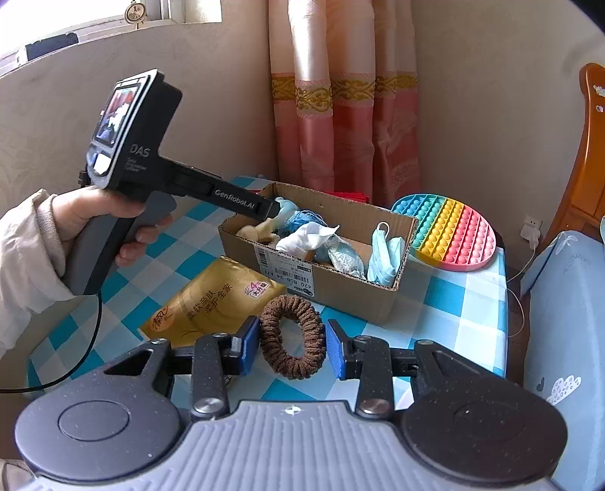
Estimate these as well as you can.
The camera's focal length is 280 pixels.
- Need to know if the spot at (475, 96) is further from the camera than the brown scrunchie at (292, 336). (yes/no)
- Yes
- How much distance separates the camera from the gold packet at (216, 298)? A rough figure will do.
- Somewhere near 27 centimeters.
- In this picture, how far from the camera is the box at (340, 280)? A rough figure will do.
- It's about 29 centimeters away.
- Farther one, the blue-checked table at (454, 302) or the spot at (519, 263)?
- It would be the spot at (519, 263).
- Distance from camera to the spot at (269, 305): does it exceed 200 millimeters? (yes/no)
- No
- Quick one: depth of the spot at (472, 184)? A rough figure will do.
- 92 centimeters from the camera.
